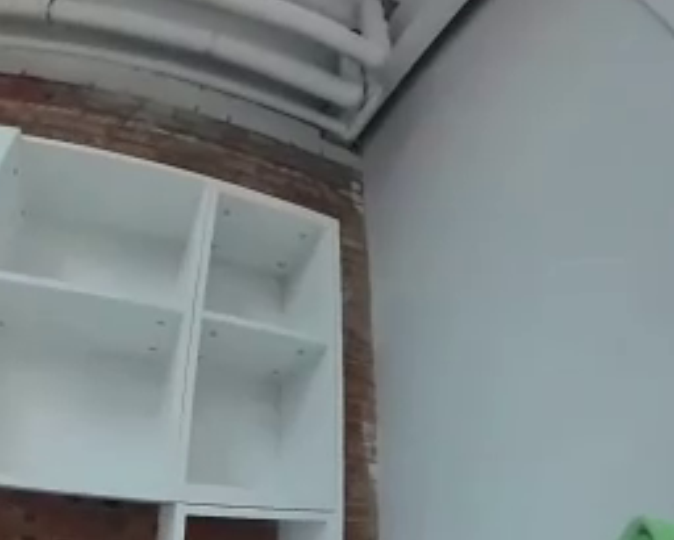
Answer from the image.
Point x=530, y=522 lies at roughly 0.629 m from the camera.
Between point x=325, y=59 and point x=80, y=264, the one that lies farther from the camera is point x=325, y=59.
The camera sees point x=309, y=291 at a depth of 0.952 m.
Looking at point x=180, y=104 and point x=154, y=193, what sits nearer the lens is point x=154, y=193.
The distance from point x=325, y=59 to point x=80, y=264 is 1.081 m.
